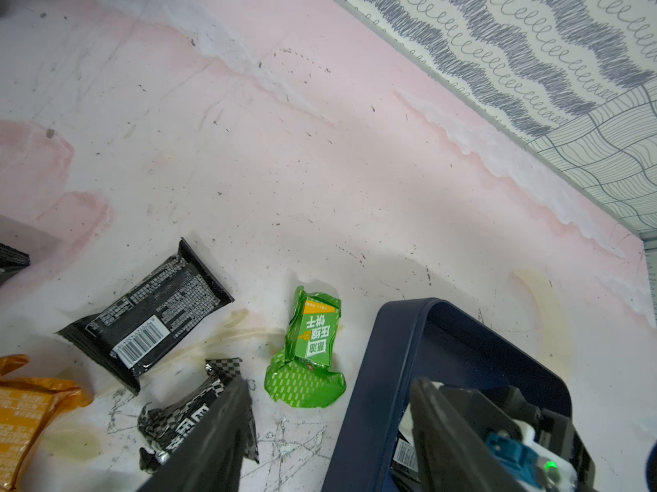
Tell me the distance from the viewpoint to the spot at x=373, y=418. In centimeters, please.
19.4cm, roughly.

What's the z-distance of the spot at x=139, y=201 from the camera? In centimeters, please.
Roughly 19.4cm.

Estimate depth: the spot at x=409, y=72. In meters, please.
It's 0.352m away.

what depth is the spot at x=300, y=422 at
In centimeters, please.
The spot at x=300, y=422 sits about 21.1cm away.

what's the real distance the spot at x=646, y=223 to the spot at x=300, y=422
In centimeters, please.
Close to 77.4cm.

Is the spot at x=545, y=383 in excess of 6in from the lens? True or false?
true

